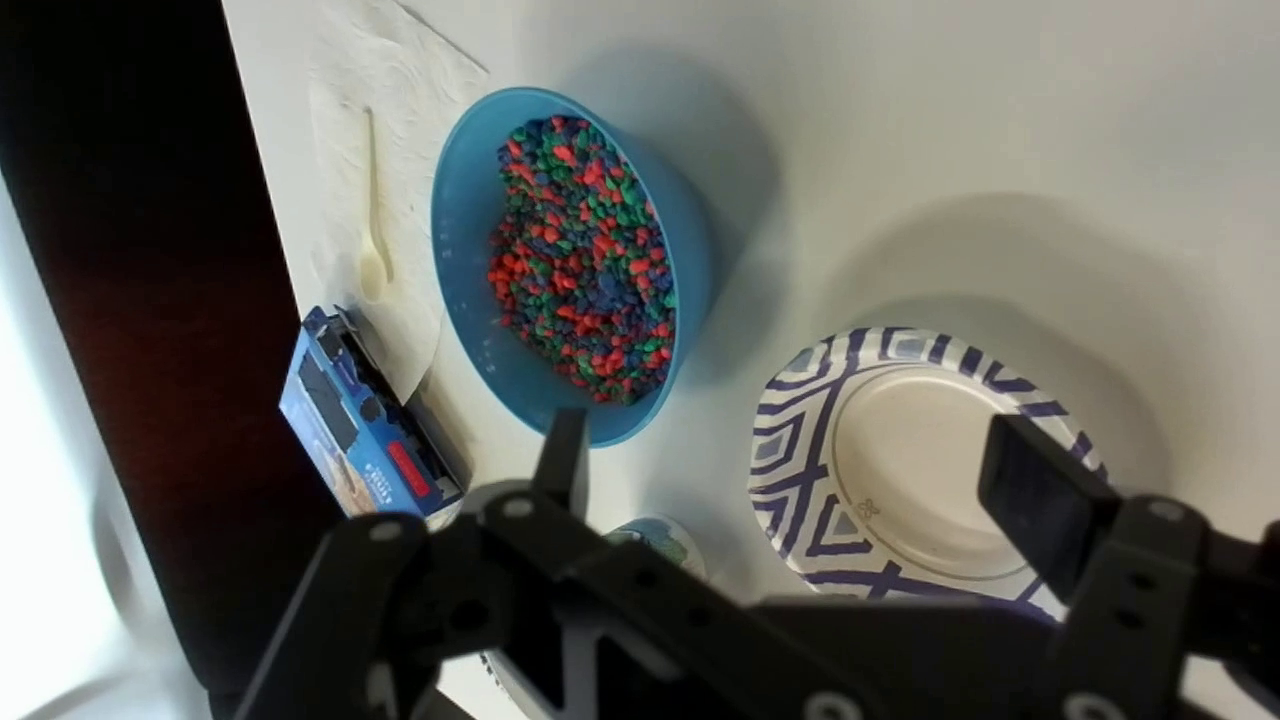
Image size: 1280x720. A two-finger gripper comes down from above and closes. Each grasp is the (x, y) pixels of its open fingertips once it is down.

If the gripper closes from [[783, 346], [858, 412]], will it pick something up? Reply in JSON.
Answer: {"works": true}

